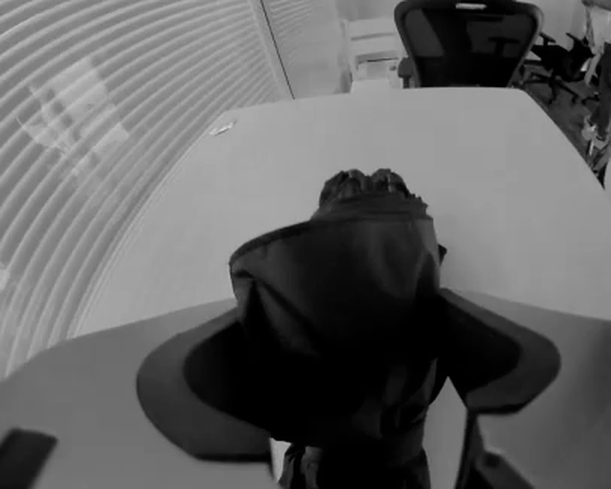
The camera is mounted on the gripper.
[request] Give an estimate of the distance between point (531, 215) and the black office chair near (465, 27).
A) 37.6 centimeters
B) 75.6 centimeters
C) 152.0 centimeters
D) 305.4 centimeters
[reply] B) 75.6 centimeters
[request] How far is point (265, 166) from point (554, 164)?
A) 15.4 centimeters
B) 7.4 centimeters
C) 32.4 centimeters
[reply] C) 32.4 centimeters
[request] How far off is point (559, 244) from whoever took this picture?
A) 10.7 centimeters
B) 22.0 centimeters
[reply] A) 10.7 centimeters
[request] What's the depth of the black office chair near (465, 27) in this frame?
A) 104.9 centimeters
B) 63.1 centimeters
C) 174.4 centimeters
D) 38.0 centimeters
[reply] D) 38.0 centimeters
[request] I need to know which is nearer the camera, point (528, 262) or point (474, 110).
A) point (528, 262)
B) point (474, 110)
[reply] A) point (528, 262)
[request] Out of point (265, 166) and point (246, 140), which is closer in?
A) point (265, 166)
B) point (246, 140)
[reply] A) point (265, 166)
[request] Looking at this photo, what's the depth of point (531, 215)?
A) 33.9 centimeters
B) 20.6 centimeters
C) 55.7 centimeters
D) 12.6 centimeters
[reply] D) 12.6 centimeters
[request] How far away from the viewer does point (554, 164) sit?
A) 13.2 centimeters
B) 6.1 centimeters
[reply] A) 13.2 centimeters
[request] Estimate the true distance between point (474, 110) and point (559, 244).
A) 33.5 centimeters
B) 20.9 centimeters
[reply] B) 20.9 centimeters
